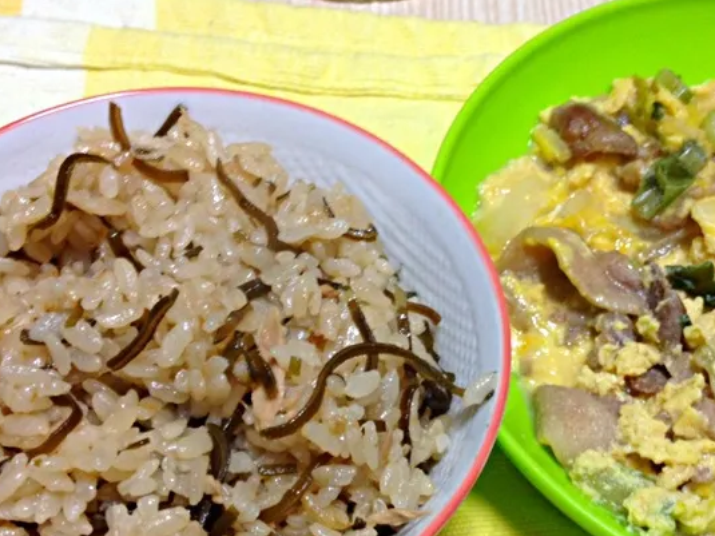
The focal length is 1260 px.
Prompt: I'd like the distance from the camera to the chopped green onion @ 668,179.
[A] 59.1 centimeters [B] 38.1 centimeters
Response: [B]

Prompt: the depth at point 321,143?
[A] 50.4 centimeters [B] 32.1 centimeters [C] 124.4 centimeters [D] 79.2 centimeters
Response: [B]

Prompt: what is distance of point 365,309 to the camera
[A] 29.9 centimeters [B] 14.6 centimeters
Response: [A]

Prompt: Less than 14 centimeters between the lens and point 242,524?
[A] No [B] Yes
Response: [A]

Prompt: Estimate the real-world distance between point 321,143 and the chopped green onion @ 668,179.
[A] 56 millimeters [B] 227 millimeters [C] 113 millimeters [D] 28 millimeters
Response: [C]

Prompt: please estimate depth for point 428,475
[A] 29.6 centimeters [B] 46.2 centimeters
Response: [A]

